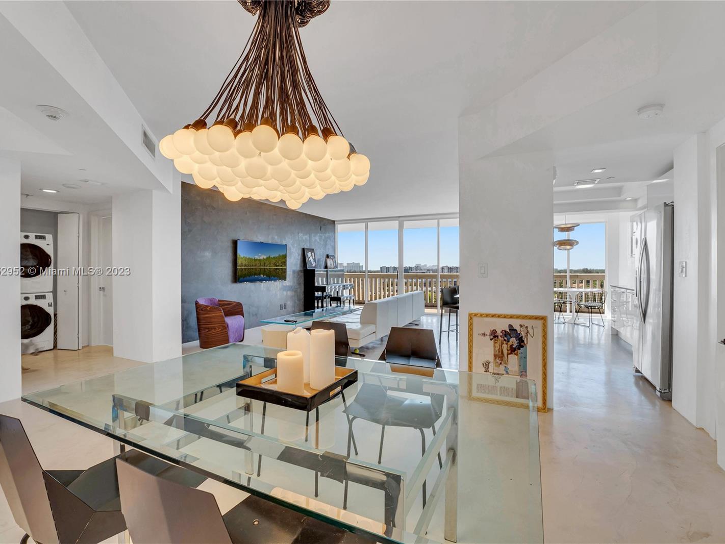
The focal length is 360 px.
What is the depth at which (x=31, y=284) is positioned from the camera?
192 inches

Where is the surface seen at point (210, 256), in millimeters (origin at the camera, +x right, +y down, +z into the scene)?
(-2448, -252, 5845)

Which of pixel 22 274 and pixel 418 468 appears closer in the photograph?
pixel 418 468

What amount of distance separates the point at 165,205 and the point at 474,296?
394 centimetres

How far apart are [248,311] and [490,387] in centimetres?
556

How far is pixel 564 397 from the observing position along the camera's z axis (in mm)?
3151

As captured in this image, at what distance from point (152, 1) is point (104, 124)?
0.94m

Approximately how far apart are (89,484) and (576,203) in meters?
6.47

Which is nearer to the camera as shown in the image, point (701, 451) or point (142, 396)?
point (142, 396)

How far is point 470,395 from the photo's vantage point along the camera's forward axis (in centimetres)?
161

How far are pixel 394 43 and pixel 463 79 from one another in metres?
0.62

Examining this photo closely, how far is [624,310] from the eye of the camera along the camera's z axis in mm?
4790

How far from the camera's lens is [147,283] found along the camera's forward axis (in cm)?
445

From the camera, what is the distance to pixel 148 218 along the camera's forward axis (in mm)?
4455

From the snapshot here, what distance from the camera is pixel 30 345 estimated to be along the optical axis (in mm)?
4897

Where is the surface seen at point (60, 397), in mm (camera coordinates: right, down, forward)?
(-1310, 547, 1596)

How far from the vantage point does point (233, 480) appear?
961 mm

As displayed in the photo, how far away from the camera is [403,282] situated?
8757mm

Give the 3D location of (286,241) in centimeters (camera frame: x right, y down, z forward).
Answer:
(-159, -64, 756)

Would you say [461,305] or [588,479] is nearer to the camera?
[588,479]

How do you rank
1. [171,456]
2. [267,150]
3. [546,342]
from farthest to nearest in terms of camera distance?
[546,342], [267,150], [171,456]

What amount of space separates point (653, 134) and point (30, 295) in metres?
7.04

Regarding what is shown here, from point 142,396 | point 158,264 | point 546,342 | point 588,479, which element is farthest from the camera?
point 158,264
